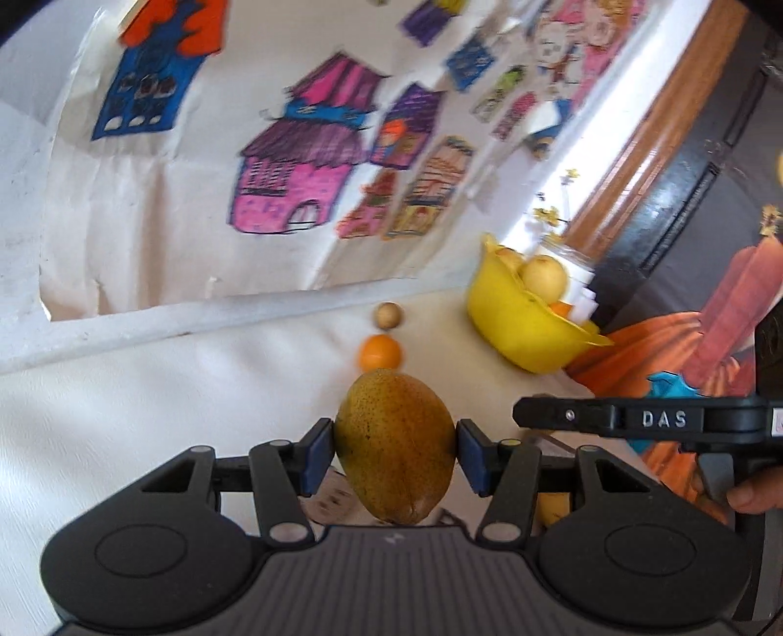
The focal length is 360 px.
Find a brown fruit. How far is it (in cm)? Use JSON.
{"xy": [388, 315], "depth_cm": 33.1}
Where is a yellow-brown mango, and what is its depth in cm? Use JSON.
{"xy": [394, 445], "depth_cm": 12.5}
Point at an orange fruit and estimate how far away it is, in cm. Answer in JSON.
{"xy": [380, 353], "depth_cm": 27.1}
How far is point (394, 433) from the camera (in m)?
0.126
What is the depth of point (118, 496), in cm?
5.7
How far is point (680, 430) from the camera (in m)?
0.106
